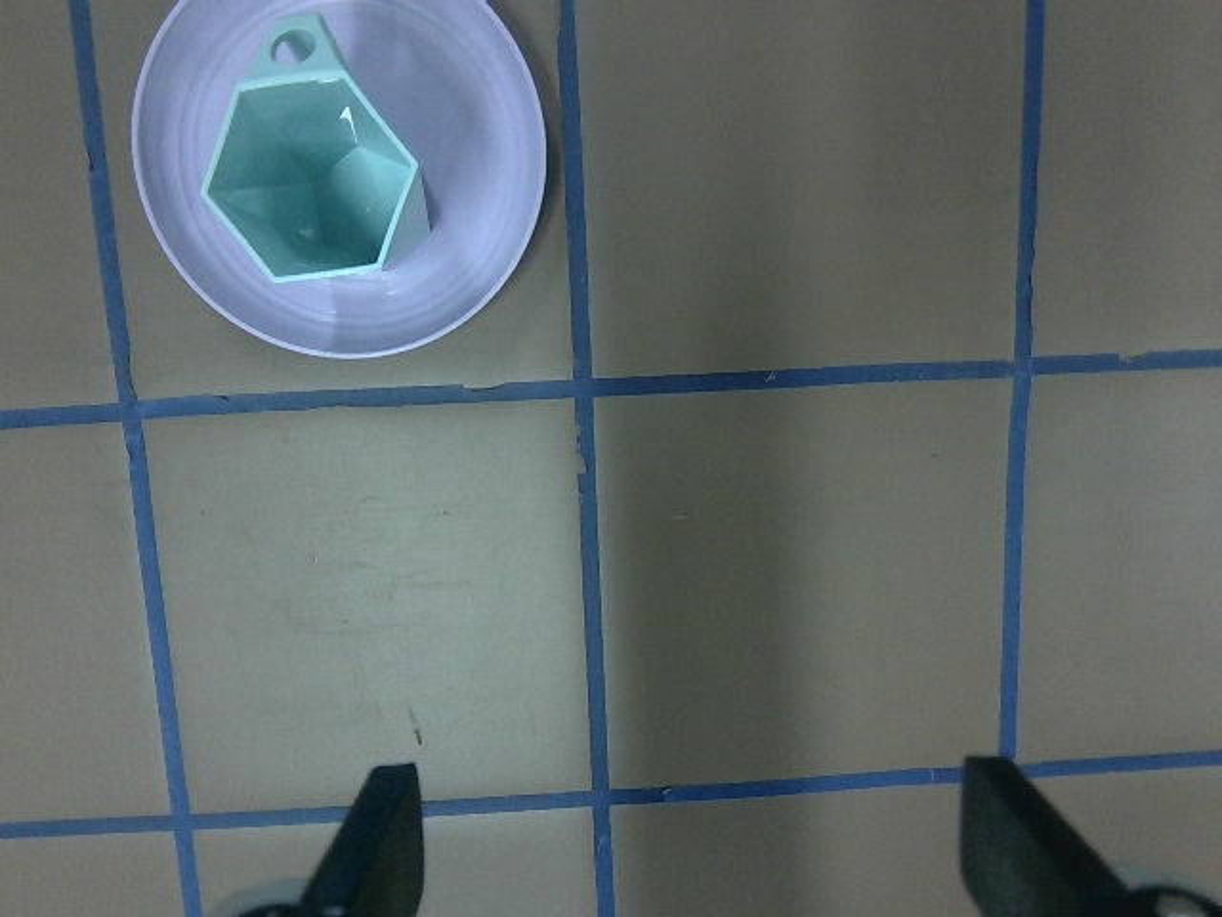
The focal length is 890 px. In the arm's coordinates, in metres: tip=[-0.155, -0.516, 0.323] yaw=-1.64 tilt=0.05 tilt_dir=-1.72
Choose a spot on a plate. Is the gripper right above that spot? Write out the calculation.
Plate: pixel (440, 65)
Going straight down, the gripper lands at: (615, 497)
Error right in the image ≈ -0.083 m
Error up in the image ≈ 0.223 m
Image right, in the arm's axes = (cos(yaw), sin(yaw)) = (cos(-1.64), sin(-1.64)) = (-0.069, -0.998)
Image up, in the arm's axes = (-sin(yaw), cos(yaw)) = (0.998, -0.069)
Move = error right · image right + error up · image up = -0.083 · (-0.069, -0.998) + 0.223 · (0.998, -0.069) = (0.228, 0.067) m
Target = tip + move = (-0.155, -0.516) + (0.228, 0.067) = (0.073, -0.449) m
Distance to move = √(0.228² + 0.067²) = 0.238 m
Lined up (within 0.02 m)? 0.238 ≥ 0.02, so no
